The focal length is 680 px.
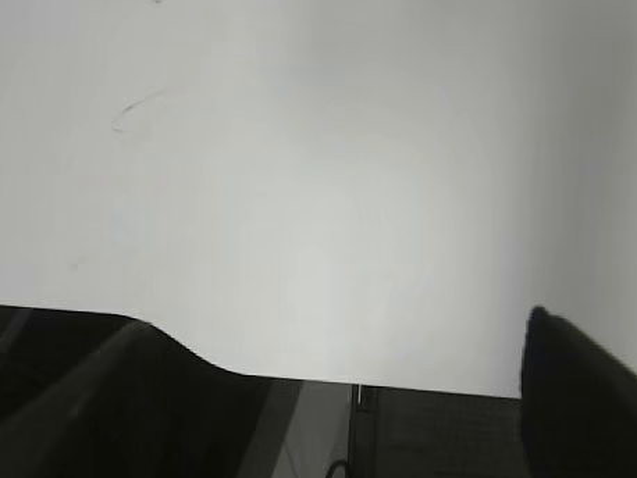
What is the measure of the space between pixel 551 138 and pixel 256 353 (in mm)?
166

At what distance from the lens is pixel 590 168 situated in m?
0.29

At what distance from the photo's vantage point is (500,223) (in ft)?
0.98

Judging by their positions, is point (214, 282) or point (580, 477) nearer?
point (580, 477)

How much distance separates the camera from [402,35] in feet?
0.94

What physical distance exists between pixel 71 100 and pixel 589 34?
0.23 metres

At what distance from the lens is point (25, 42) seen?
0.998 feet

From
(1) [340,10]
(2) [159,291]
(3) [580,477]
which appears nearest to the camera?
(3) [580,477]

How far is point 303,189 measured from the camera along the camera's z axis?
0.31 meters

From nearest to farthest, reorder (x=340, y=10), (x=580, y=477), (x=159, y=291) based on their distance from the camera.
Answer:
1. (x=580, y=477)
2. (x=340, y=10)
3. (x=159, y=291)

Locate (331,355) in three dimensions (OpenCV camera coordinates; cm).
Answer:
(0.6, 5.4, 32.1)

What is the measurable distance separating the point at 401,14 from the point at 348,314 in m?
0.14

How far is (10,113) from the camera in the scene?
1.024 feet

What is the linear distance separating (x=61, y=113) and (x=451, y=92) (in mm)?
173

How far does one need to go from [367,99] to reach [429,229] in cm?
6.4

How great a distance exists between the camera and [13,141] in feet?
1.03

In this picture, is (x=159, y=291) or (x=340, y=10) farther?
(x=159, y=291)

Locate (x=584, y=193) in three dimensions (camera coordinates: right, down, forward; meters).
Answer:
(0.116, -0.020, 0.293)

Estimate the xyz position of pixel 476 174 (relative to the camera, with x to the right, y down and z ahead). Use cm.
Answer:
(6.9, -2.8, 29.6)

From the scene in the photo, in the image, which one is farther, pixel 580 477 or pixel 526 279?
pixel 526 279

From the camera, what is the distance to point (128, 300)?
326mm

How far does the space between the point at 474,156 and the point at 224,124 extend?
11.1cm

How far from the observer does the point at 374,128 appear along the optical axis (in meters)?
0.30
